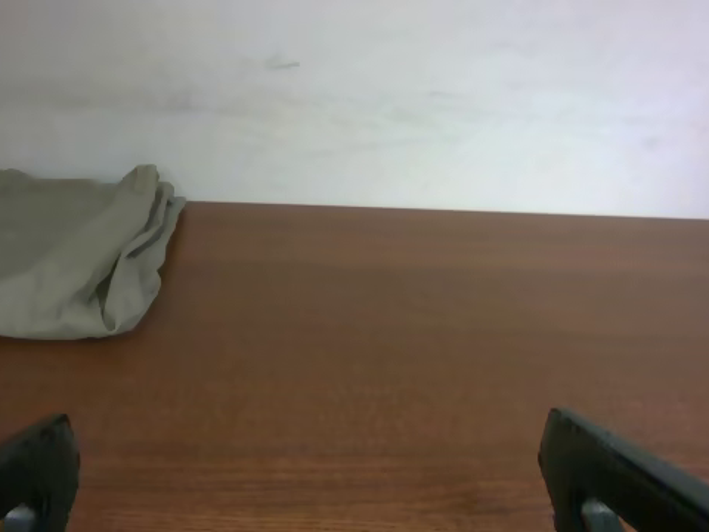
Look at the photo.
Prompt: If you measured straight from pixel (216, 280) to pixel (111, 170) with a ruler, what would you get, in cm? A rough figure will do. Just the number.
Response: 26

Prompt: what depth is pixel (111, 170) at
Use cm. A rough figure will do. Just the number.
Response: 59

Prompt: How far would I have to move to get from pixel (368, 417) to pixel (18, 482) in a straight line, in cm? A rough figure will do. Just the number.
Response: 27

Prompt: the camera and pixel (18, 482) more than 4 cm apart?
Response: yep

